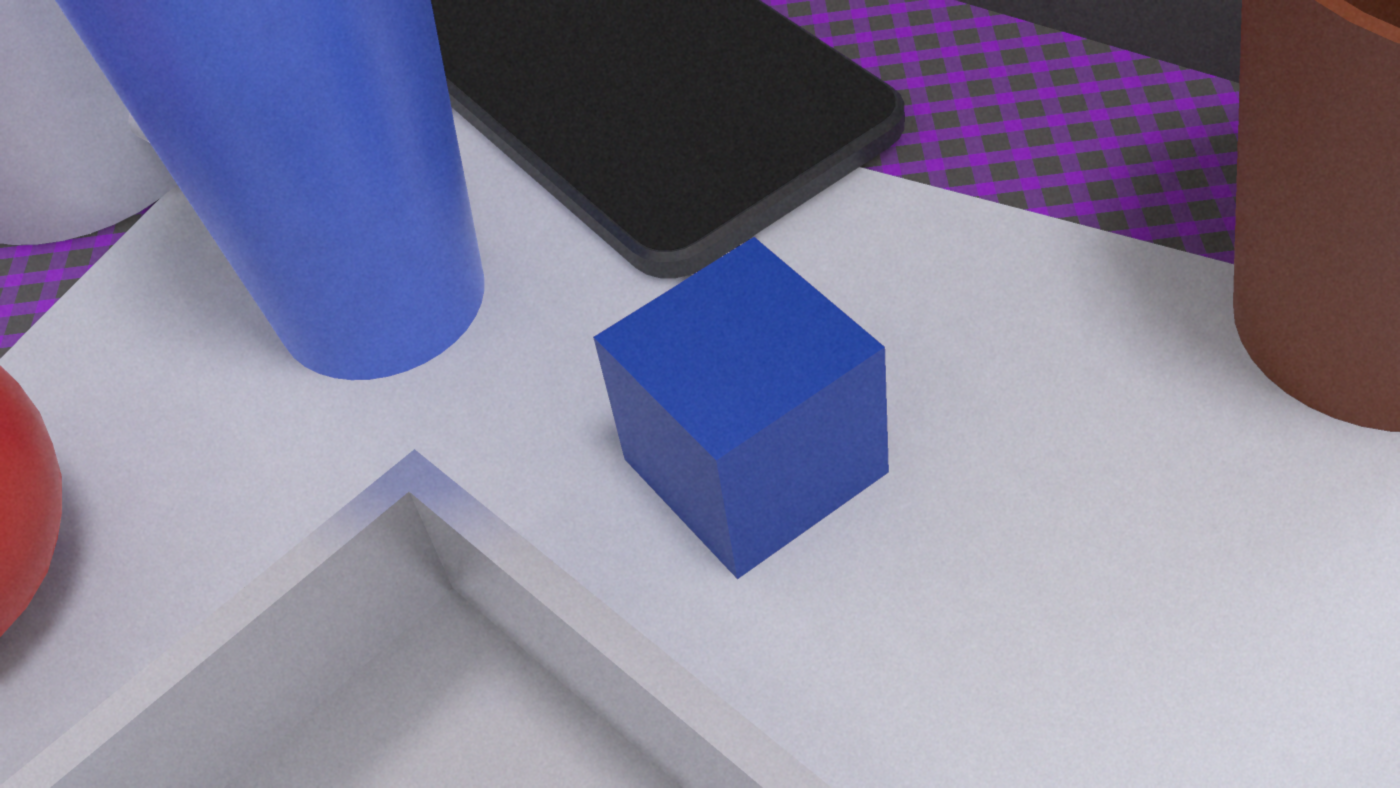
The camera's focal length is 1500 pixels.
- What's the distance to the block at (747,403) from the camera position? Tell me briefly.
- About 253 mm.
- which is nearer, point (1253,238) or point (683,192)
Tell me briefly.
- Pretty sure it's point (1253,238).
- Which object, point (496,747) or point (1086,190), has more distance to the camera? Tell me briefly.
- The more distant is point (1086,190).
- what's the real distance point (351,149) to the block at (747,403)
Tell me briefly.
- 84 mm
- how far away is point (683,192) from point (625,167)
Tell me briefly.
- Around 16 mm.
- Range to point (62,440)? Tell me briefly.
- Around 315 mm.
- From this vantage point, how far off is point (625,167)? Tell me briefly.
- About 336 mm.
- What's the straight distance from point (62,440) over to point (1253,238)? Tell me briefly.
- Roughly 240 mm.
